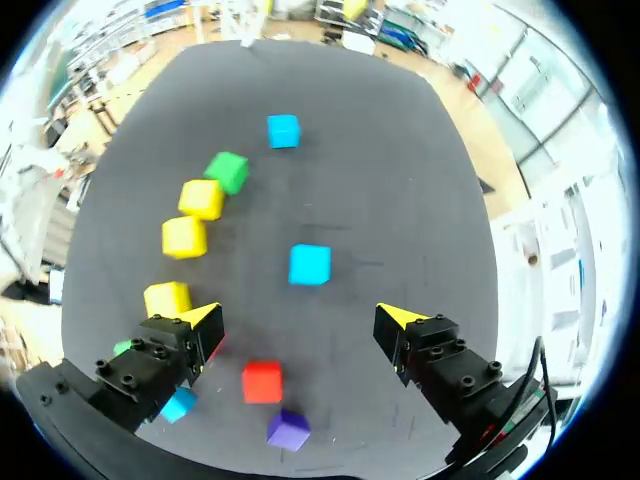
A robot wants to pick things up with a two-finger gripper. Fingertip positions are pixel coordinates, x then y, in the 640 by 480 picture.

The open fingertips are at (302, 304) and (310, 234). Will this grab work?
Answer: Yes

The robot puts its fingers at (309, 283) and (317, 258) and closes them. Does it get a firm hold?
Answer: No

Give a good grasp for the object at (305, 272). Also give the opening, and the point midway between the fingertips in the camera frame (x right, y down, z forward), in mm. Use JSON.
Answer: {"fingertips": [[278, 267], [335, 269]], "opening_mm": 54, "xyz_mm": [1, 33, 196]}

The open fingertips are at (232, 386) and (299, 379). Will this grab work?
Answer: Yes

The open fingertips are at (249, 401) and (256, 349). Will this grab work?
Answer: Yes

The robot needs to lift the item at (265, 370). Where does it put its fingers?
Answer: [[235, 376], [291, 378]]

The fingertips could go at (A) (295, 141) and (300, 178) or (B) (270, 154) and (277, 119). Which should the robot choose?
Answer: B

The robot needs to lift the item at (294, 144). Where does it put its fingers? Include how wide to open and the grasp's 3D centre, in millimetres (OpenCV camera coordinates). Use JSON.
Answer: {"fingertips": [[260, 137], [305, 135]], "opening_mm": 56, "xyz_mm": [-29, -121, 243]}

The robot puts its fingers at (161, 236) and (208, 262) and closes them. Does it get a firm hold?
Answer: No

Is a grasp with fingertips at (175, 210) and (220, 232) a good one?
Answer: Yes

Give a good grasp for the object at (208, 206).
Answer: [[177, 204], [225, 224]]

